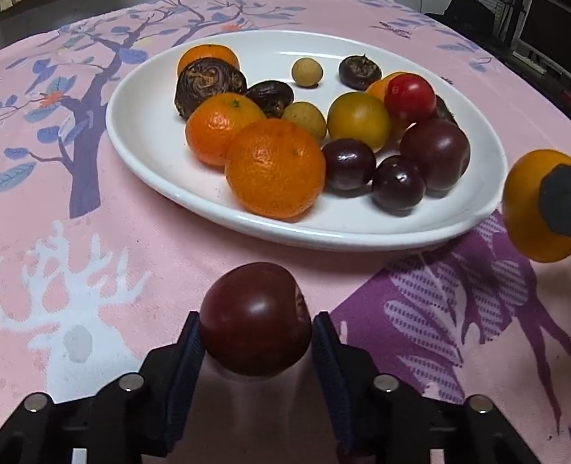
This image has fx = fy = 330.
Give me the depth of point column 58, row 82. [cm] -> 24.9
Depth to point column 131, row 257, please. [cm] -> 13.7
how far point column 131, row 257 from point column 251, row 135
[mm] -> 77
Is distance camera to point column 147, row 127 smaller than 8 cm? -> no
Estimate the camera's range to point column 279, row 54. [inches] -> 10.5
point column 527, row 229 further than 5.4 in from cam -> no
